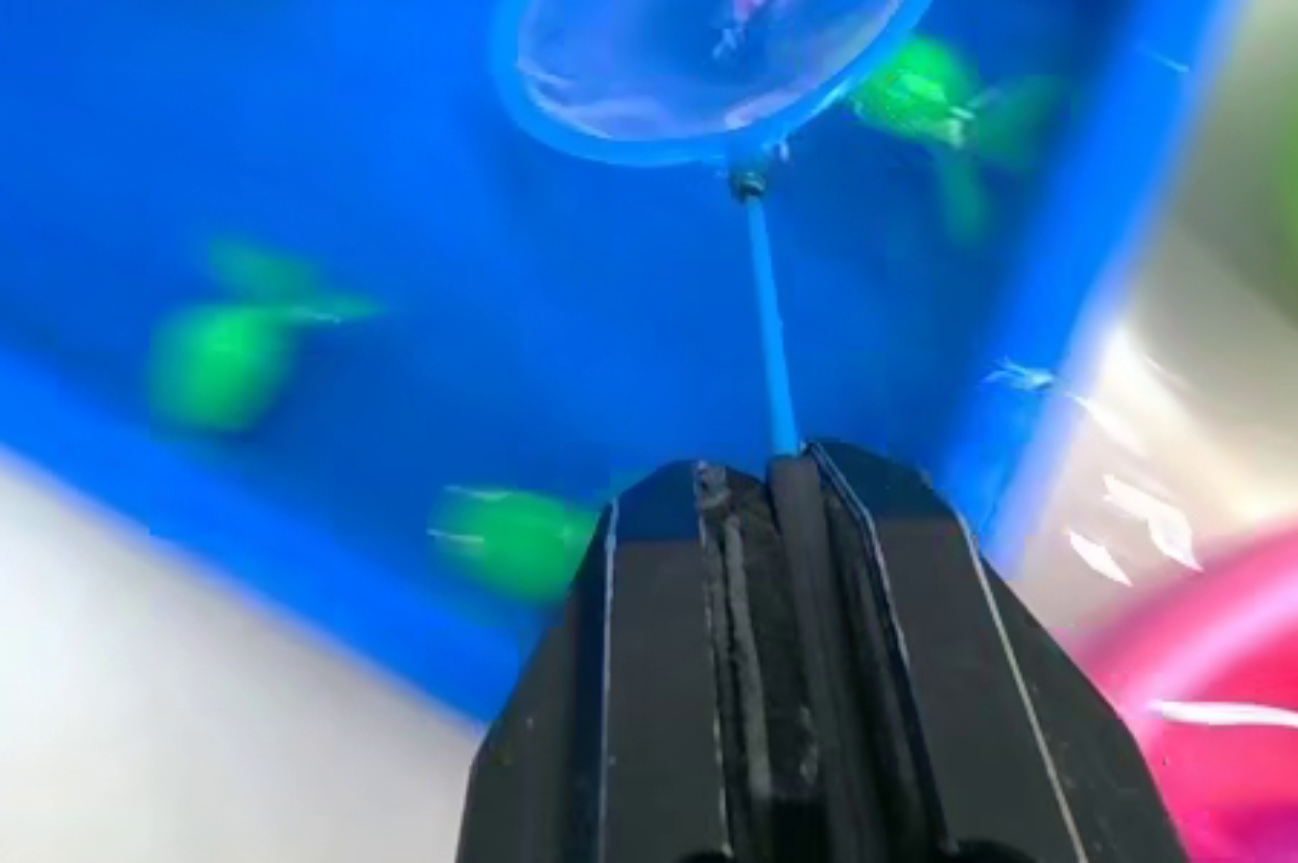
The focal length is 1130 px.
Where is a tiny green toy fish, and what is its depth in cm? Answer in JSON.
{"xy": [225, 355], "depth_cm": 19.3}
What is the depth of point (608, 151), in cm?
17.6
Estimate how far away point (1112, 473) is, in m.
0.191
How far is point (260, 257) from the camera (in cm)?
20.3
